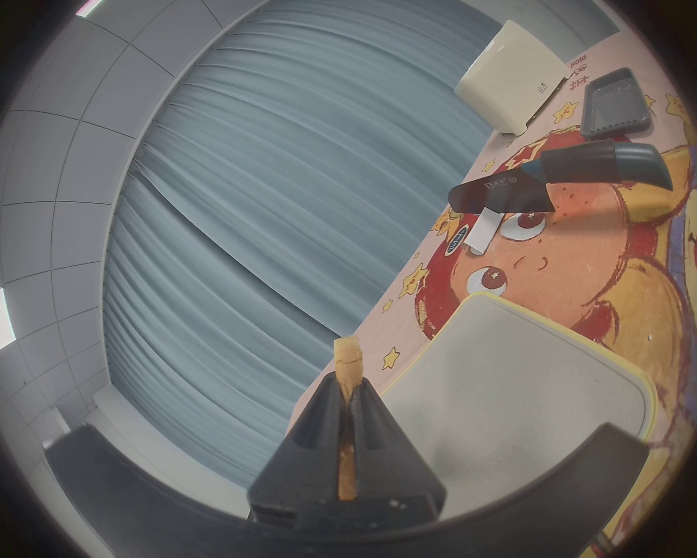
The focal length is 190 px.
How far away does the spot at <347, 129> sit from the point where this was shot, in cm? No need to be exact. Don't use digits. Eighty-two centimetres.
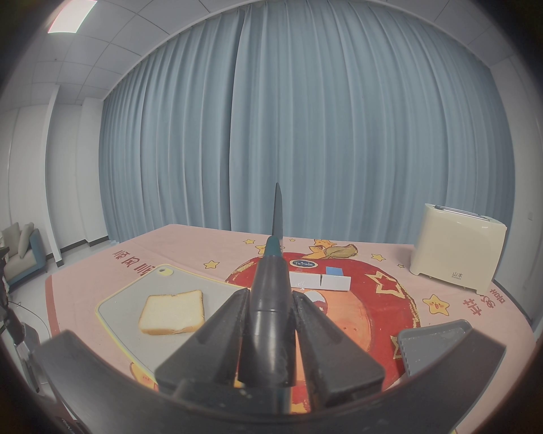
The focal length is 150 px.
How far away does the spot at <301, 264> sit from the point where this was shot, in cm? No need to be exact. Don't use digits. Thirty-four centimetres.
